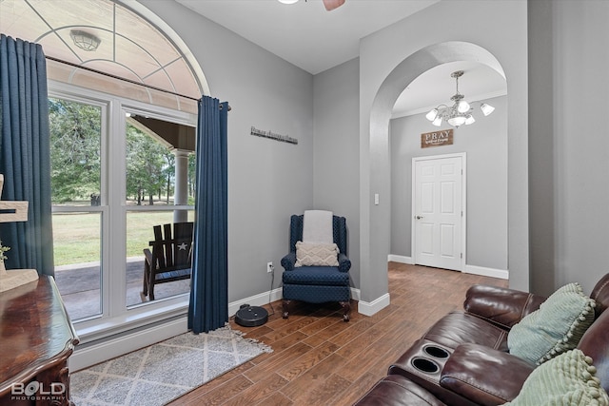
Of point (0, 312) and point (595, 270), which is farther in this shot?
point (595, 270)

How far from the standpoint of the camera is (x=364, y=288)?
10.1ft

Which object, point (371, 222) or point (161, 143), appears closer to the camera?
point (161, 143)

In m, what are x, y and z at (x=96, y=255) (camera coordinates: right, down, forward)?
(-1.66, 0.42, 2.22)

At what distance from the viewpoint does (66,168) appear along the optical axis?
2.09 meters

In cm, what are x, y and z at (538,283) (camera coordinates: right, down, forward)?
(173, 60, 205)

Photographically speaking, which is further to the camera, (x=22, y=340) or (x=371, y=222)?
(x=371, y=222)

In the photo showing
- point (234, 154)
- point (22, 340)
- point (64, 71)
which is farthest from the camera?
point (234, 154)

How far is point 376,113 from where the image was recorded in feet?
9.98

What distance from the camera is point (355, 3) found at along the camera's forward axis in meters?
2.51

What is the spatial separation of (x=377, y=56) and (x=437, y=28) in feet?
2.01

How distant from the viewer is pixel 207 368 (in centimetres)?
201

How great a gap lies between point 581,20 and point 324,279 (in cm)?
279

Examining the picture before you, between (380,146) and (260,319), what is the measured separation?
2236 millimetres

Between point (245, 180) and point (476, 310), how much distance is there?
2371mm

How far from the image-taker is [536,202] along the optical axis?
207 cm

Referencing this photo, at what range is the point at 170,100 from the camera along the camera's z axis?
260cm

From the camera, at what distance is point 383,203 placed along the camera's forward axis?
325 cm

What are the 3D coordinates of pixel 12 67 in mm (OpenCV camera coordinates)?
(-1762, -816, 1678)

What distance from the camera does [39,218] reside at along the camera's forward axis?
1770 mm

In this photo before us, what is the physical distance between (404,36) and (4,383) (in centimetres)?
335

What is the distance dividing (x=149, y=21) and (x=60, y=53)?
2.44ft

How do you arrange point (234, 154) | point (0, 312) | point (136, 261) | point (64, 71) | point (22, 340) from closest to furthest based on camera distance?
point (22, 340) → point (0, 312) → point (64, 71) → point (136, 261) → point (234, 154)
